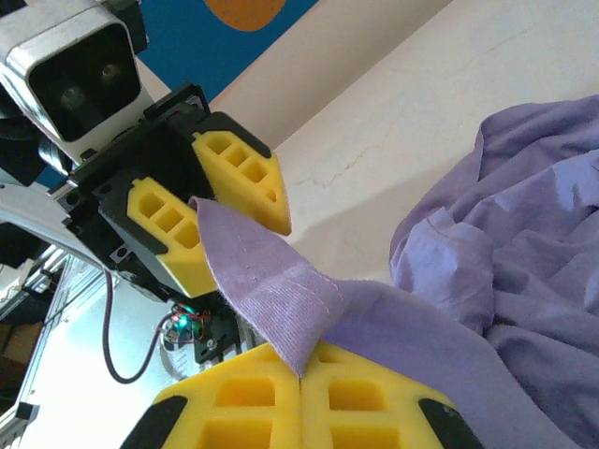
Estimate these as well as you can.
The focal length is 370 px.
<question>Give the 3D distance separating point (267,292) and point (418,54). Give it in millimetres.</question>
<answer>The distance is about 612 millimetres.</answer>
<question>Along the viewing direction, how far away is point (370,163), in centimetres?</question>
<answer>50.5 centimetres.</answer>
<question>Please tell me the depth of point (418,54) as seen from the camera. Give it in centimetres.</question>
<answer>Point (418,54) sits about 58.7 centimetres away.</answer>
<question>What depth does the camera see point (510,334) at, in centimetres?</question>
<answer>It's 21.3 centimetres away.</answer>
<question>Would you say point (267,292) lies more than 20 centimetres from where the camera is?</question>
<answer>No</answer>
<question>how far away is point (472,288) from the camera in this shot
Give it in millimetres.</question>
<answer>Somewhere near 227 millimetres.</answer>
